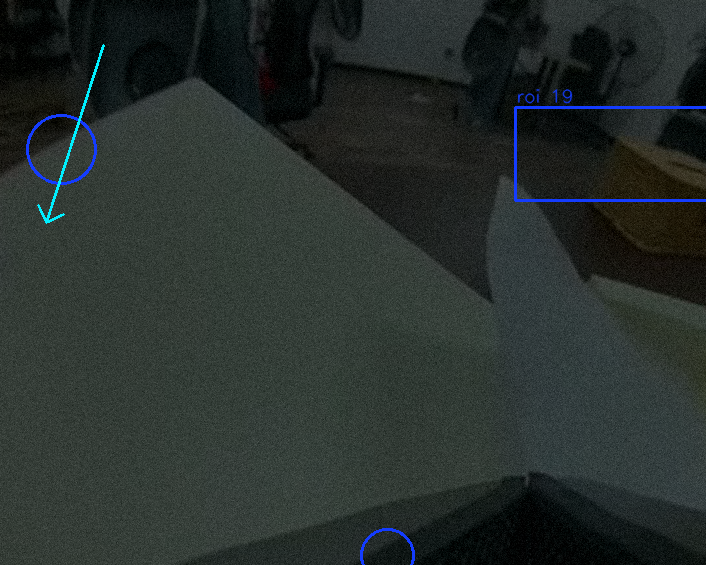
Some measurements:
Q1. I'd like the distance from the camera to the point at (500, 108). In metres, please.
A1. around 3.60 meters

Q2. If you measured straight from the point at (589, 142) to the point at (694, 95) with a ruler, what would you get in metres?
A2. around 2.34 meters

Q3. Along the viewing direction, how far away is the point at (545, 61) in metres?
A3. around 3.02 meters

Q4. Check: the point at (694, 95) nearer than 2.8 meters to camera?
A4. yep

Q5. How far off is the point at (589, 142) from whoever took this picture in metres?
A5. around 3.37 meters

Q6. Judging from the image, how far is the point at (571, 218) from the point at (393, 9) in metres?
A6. around 4.11 meters

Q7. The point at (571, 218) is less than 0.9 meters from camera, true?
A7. yep

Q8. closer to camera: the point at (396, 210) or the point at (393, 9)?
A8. the point at (396, 210)

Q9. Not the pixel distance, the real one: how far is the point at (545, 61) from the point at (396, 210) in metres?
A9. around 3.65 meters

